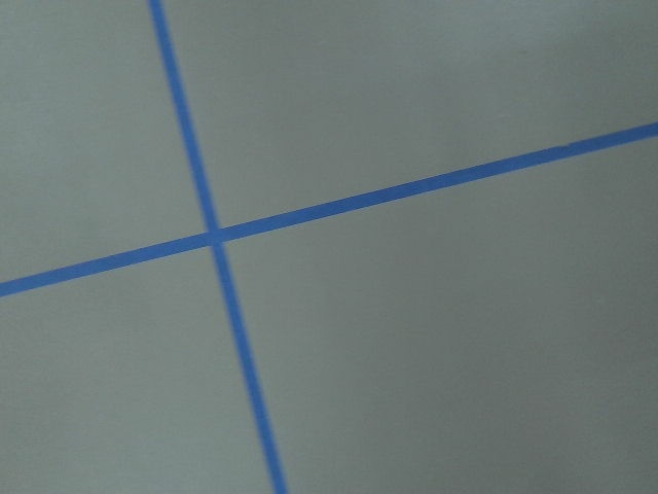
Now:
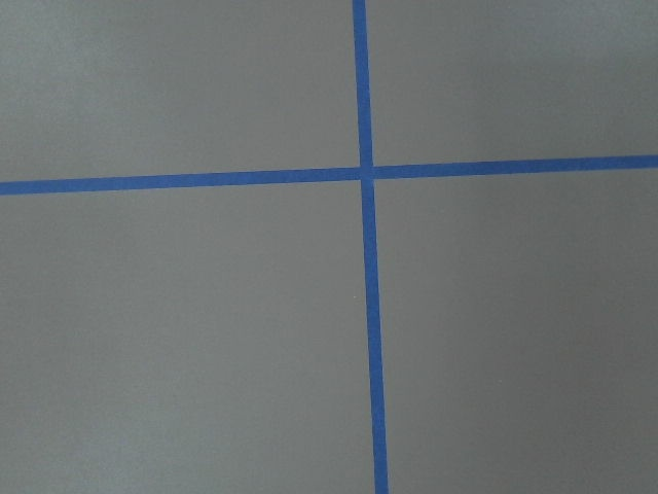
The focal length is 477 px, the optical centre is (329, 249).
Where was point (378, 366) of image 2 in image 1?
[267, 433]
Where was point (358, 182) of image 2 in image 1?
[207, 248]
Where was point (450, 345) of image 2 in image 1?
[337, 395]
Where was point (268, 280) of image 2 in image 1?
[138, 366]
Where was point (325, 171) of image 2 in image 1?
[174, 243]
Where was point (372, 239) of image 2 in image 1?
[236, 302]
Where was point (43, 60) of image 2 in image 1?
out of view
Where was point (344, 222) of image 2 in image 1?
[204, 291]
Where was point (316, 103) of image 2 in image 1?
[152, 176]
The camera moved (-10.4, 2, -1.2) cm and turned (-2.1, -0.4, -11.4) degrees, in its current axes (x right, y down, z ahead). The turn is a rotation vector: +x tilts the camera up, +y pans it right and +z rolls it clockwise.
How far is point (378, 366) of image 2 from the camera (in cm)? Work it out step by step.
In image 1: (267, 433)
Lens distortion: small
With the camera's turn undone = (267, 433) rotated by (2.1, 0.4, 11.4) degrees = (238, 398)
Shift in x = 238 - 378 = -140 px
Pixels from centre = 238 - 329 = -91 px
Depth = (focal length * move right - pixels from centre * move ahead) / shift = (477 * (-10.4) - (-91) * (-1.2)) / (-140) = (-4960.8 - 109.2) / (-140) = -5070 / (-140) = 36.2 cm
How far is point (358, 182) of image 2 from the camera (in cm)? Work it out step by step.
In image 1: (207, 248)
Lens distortion: small
With the camera's turn undone = (207, 248) rotated by (2.1, 0.4, 11.4) degrees = (215, 207)
Shift in x = 215 - 358 = -143 px
Pixels from centre = 215 - 329 = -114 px
Depth = (focal length * move right - pixels from centre * move ahead) / shift = (477 * (-10.4) - (-114) * (-1.2)) / (-143) = (-4960.8 - 136.8) / (-143) = -5097.6 / (-143) = 35.6 cm
